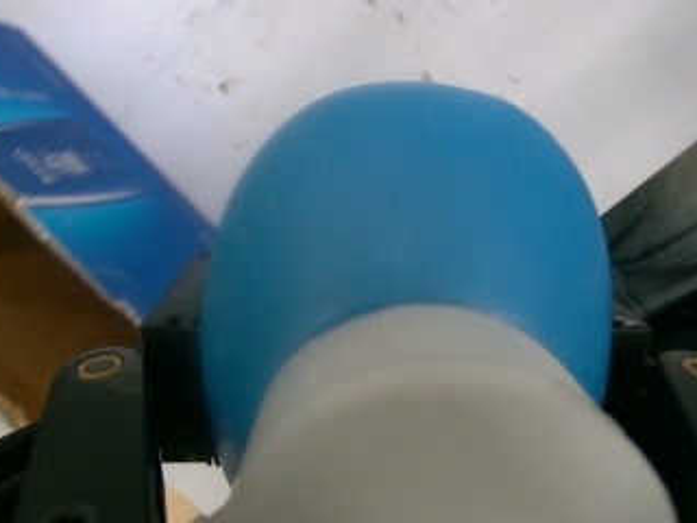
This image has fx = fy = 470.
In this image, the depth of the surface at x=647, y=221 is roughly 475 millimeters.
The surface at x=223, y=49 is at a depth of 330 millimeters.
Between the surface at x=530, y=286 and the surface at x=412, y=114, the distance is 37 millimeters.
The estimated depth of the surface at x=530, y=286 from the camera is 76 millimeters.
